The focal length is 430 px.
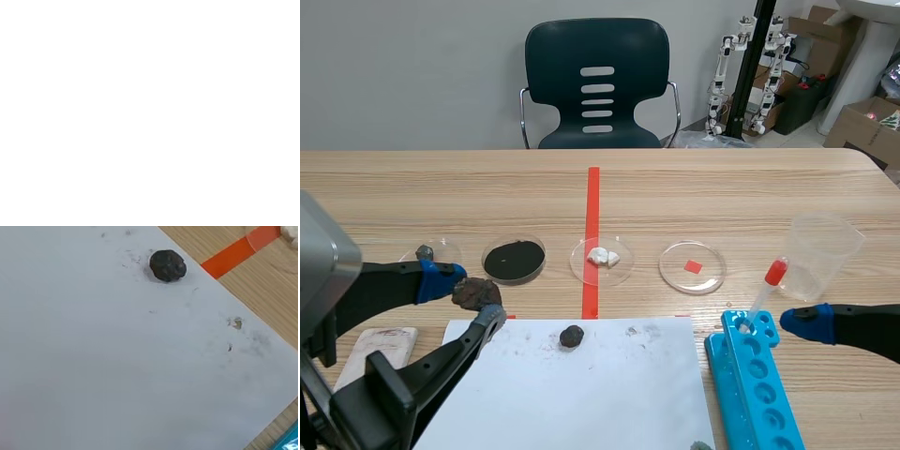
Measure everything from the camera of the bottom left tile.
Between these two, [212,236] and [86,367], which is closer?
[86,367]

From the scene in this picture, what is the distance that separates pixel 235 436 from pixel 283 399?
47mm

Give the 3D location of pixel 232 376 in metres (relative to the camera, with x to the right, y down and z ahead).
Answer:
(0.062, 0.028, 0.310)

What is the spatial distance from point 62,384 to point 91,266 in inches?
4.14

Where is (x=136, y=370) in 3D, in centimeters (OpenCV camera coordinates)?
(-0.8, 2.3, 31.1)

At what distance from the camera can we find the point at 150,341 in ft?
1.061

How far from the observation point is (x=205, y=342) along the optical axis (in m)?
0.324

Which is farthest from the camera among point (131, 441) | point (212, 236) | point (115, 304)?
point (212, 236)

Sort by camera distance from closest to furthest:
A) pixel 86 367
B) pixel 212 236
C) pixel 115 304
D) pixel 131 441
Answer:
pixel 131 441 → pixel 86 367 → pixel 115 304 → pixel 212 236

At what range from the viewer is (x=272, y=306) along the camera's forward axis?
343 mm

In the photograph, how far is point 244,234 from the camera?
0.383 m

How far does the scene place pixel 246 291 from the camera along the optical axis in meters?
0.350

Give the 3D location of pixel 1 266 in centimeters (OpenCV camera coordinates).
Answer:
(-11.5, -5.6, 35.4)

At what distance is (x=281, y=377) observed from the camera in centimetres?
31.0

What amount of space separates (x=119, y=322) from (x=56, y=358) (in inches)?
2.09

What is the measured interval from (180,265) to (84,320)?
86mm

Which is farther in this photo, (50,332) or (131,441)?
(50,332)

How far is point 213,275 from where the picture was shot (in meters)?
0.358

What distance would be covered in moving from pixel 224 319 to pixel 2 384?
0.549ft

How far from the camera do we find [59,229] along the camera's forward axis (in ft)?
1.233

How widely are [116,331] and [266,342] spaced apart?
11.6cm

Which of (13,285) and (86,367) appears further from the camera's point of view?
(13,285)

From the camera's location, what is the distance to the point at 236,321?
33.4cm
